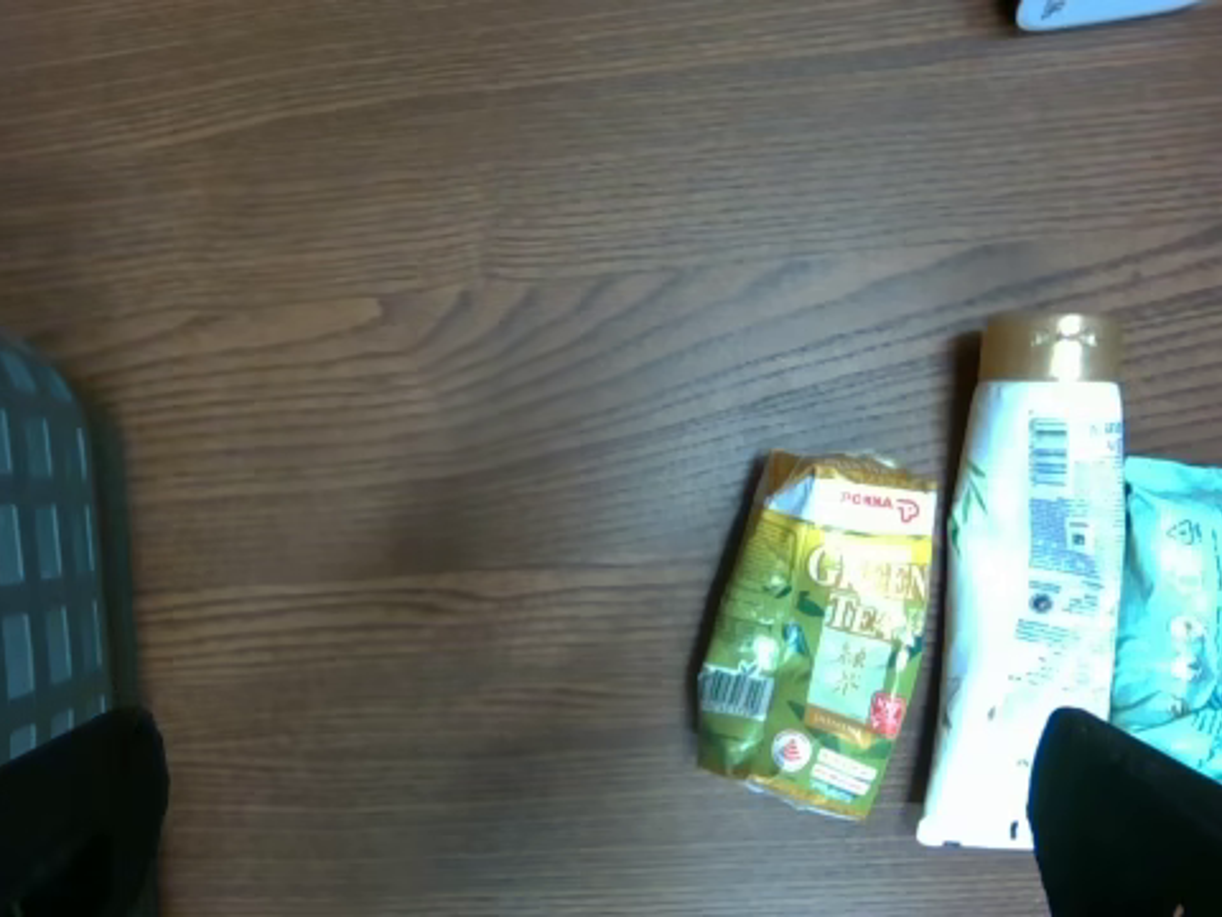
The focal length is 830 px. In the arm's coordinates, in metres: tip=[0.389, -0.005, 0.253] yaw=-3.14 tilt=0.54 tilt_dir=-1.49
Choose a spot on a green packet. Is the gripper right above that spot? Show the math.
Green packet: pixel (810, 673)
Going straight down, the gripper lands at: (607, 588)
Error right in the picture ≈ 0.078 m
Error up in the picture ≈ -0.027 m
Picture right, in the arm's axes = (cos(yaw), sin(yaw)) = (cos(-3.14), sin(-3.14)) = (-1.000, -0.002)
Picture up, in the arm's axes = (-sin(yaw), cos(yaw)) = (0.002, -1.000)
Move = error right * picture right + error up * picture up = 0.078 * (-1.000, -0.002) + (-0.027) * (0.002, -1.000) = (-0.078, 0.027) m
New position = tip + move = (0.389, -0.005) + (-0.078, 0.027) = (0.311, 0.022) m
Distance to move = sqrt((-0.078)^2 + 0.027^2) = 0.083 m
Lined up (within 0.02 m)? 0.083 >= 0.02, so no
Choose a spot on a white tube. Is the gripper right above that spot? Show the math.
White tube: pixel (1034, 520)
Going straight down, the gripper lands at: (607, 588)
Error right in the picture ≈ 0.159 m
Error up in the picture ≈ 0.031 m
Picture right, in the arm's axes = (cos(yaw), sin(yaw)) = (cos(-3.14), sin(-3.14)) = (-1.000, -0.002)
Picture up, in the arm's axes = (-sin(yaw), cos(yaw)) = (0.002, -1.000)
Move = error right * picture right + error up * picture up = 0.159 * (-1.000, -0.002) + 0.031 * (0.002, -1.000) = (-0.159, -0.031) m
New position = tip + move = (0.389, -0.005) + (-0.159, -0.031) = (0.230, -0.036) m
Distance to move = sqrt((-0.159)^2 + (-0.031)^2) = 0.162 m
Lined up (within 0.02 m)? 0.162 >= 0.02, so no
